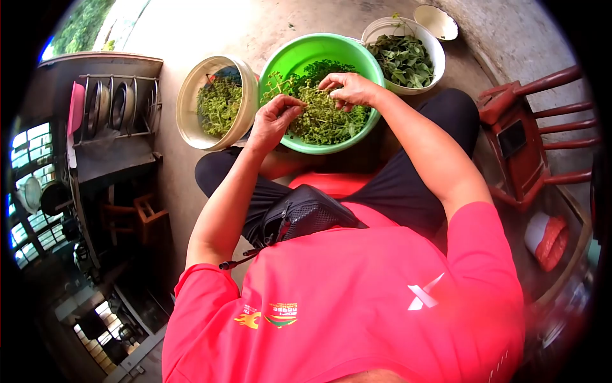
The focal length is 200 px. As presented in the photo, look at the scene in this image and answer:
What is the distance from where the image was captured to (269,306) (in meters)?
0.175

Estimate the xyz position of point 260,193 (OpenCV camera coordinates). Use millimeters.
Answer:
(-117, -3, 471)

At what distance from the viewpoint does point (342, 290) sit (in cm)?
18.8

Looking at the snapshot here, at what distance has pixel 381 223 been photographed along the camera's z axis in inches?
13.26

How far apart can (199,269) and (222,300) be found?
7.1 cm

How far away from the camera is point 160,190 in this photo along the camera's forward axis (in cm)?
112.2

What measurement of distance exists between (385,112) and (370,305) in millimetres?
300

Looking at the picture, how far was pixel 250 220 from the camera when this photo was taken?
44.9cm

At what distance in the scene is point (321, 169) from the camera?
27.61 inches

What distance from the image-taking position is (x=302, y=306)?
0.589 ft

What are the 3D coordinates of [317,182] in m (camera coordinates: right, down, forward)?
(0.030, -0.039, 0.584)

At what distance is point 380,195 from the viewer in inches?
14.32

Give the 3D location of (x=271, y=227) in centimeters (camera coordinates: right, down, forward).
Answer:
(-6.6, 5.9, 35.1)

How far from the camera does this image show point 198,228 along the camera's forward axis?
298 millimetres

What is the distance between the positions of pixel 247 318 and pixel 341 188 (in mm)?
410
